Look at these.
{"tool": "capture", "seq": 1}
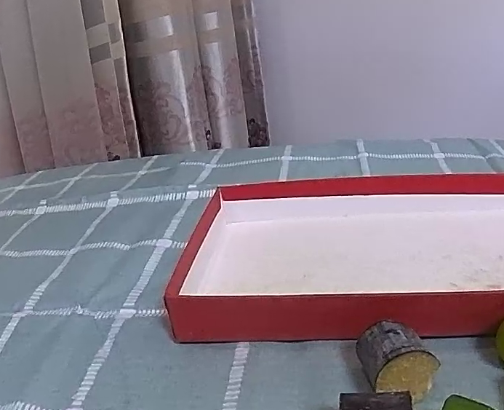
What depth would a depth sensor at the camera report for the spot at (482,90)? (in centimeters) 121.6 centimeters
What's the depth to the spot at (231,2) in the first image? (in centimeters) 124.5 centimeters
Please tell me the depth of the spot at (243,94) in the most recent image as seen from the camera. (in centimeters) 138.0 centimeters
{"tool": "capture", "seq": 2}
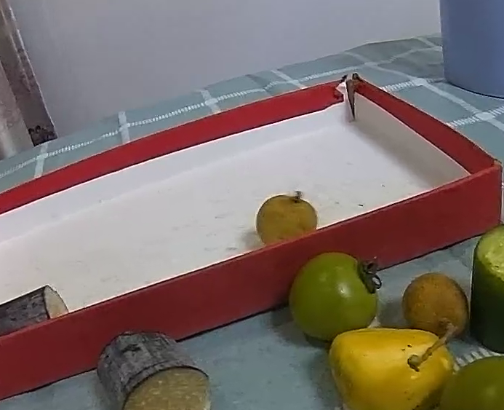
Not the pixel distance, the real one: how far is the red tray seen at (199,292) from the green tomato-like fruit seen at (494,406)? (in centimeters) 12.5 centimeters
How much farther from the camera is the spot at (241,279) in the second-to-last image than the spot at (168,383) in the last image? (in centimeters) 22.0 centimeters
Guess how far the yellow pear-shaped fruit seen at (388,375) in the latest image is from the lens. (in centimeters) 16.5 centimeters
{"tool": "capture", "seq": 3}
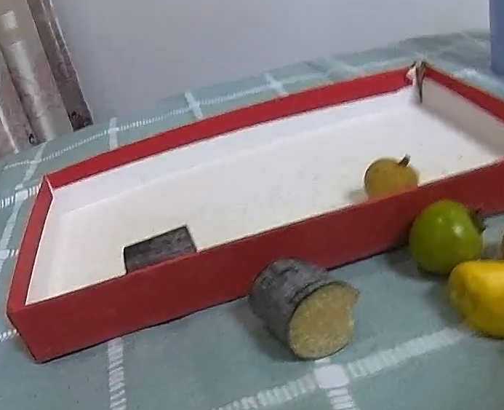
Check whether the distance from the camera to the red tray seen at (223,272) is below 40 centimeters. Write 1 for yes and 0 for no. 1
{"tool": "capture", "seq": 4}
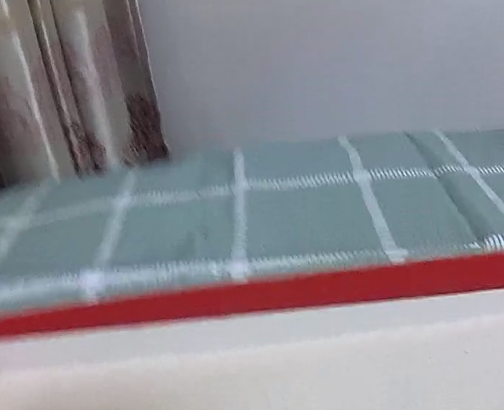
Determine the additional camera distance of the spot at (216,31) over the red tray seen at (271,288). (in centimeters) 84.9 centimeters
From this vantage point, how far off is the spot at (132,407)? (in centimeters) 22.9 centimeters
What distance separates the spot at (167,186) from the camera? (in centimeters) 42.7 centimeters
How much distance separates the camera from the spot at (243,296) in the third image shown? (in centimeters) 26.4 centimeters
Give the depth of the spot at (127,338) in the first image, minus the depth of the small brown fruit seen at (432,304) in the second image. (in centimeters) 15.1 centimeters
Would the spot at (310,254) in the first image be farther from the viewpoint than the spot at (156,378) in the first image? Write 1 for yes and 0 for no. 1
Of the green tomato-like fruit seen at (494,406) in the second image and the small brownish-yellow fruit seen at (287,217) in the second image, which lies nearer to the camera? The green tomato-like fruit
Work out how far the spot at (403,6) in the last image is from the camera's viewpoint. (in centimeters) 98.7 centimeters
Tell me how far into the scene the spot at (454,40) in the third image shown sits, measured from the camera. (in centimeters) 65.0 centimeters
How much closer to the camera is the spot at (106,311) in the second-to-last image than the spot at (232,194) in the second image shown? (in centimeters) 9.9 centimeters
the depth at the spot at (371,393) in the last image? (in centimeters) 22.0 centimeters
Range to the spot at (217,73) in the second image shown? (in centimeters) 125.1 centimeters
